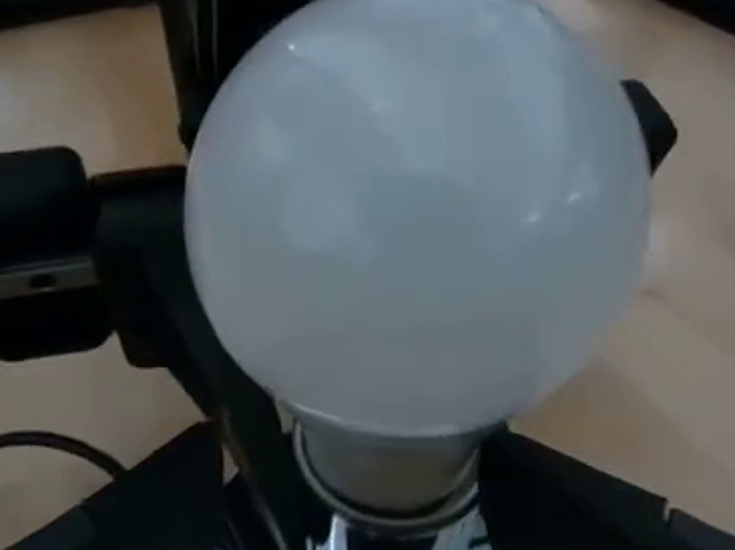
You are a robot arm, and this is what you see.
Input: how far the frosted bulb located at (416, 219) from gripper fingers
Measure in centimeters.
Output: roughly 5.3 centimeters
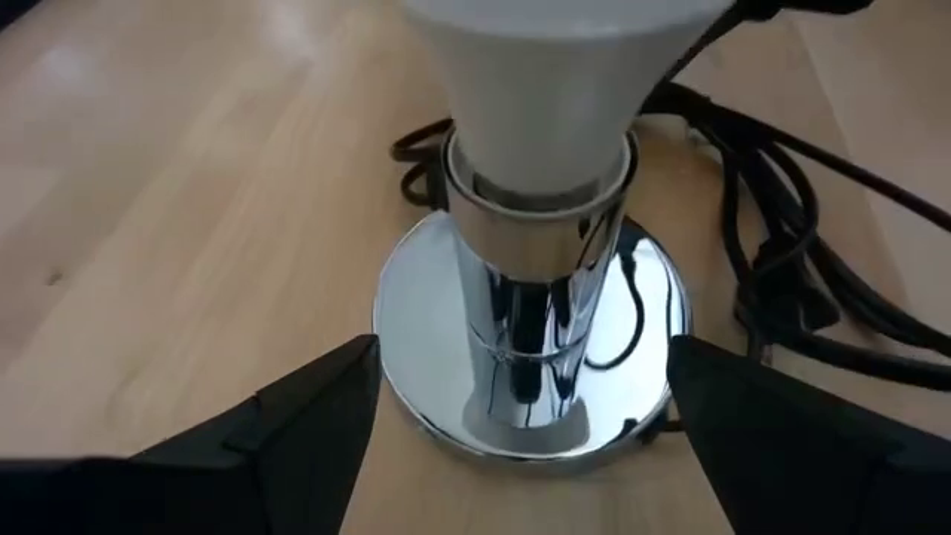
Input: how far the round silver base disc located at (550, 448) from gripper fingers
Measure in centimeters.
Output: roughly 6.3 centimeters
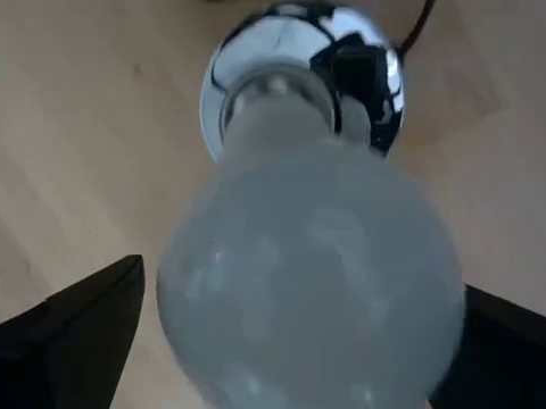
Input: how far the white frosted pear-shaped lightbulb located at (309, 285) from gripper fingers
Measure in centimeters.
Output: roughly 5.1 centimeters
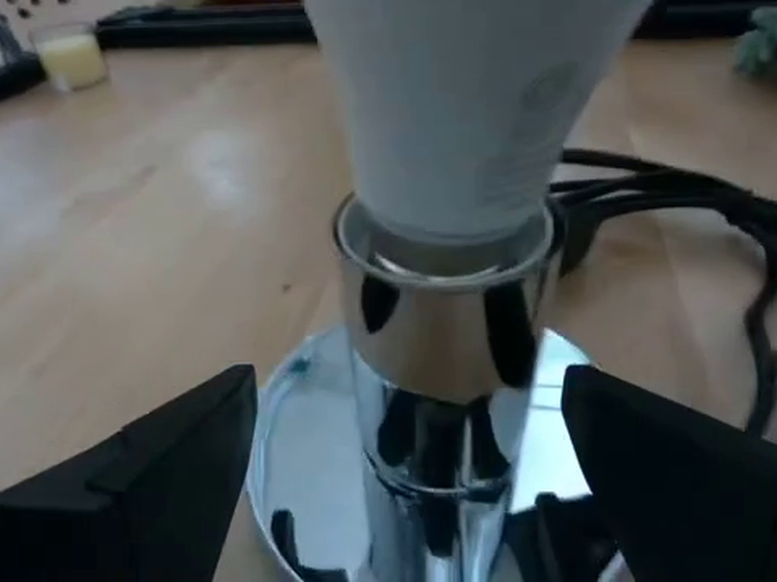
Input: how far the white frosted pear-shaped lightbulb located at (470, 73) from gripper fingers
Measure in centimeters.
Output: roughly 6.8 centimeters
